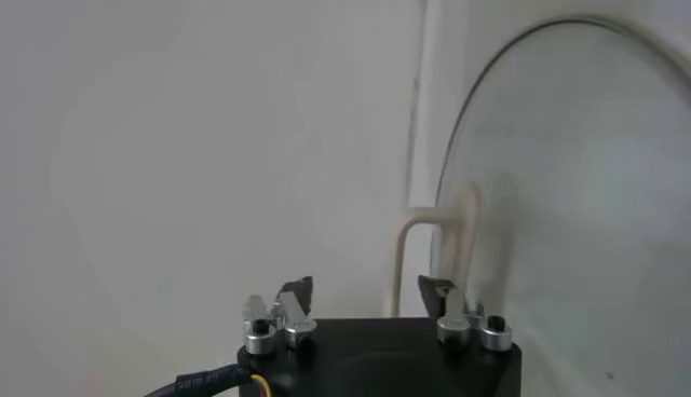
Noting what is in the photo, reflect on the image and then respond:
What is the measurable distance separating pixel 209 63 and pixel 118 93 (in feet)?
0.473

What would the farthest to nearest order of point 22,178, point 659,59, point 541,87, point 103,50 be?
point 22,178 → point 103,50 → point 541,87 → point 659,59

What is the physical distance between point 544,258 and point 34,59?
2.221 feet

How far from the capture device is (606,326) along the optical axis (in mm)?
137

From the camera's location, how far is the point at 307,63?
1.636 feet

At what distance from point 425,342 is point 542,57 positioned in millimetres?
158

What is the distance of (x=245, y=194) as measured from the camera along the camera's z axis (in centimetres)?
54.2

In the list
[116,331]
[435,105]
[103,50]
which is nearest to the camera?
[435,105]

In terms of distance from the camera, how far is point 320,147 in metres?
0.523

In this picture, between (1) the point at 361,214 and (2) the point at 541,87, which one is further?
(1) the point at 361,214

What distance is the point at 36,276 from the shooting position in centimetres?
57.6

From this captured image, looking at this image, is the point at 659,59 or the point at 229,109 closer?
the point at 659,59

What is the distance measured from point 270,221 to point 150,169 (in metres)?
0.197

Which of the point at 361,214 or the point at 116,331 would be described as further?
the point at 116,331

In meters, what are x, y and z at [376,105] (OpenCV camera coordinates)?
(0.039, -0.138, 0.508)

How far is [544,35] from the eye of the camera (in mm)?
186

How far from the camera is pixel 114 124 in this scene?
52.1 cm

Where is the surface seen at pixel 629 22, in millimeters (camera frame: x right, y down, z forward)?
(104, -67, 130)

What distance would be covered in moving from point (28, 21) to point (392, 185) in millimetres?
557

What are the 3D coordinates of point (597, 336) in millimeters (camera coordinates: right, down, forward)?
(100, 54, 142)

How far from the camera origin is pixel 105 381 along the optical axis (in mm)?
620

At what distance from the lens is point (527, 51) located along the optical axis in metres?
0.202

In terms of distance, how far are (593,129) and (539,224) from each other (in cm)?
5.7
